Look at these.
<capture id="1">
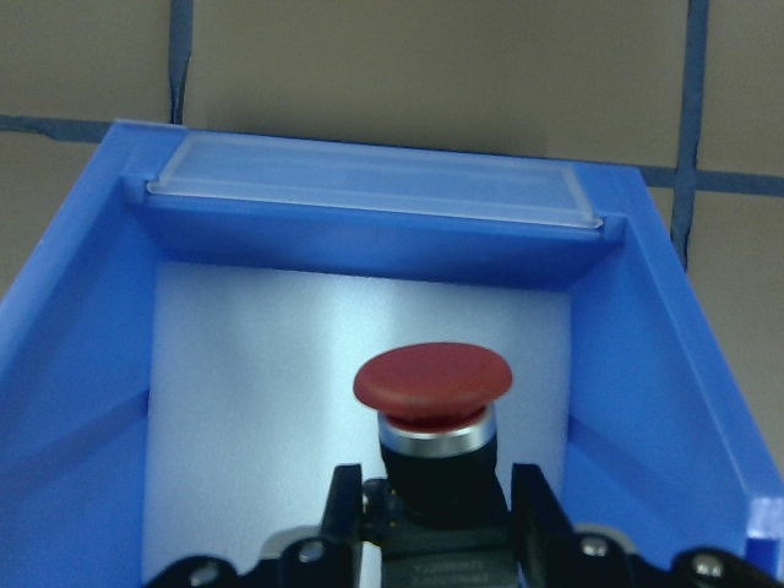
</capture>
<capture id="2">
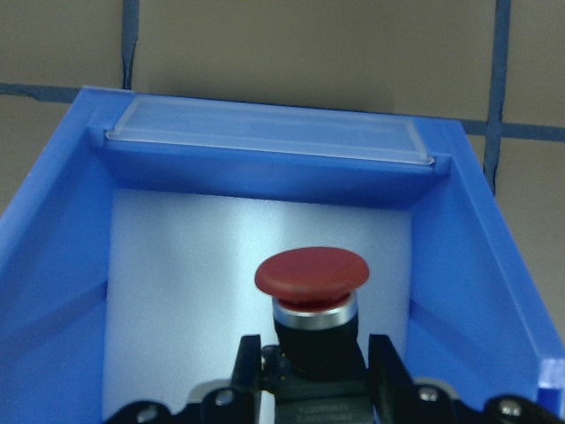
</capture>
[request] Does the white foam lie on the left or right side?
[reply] Left
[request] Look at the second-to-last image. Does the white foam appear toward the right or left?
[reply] Left
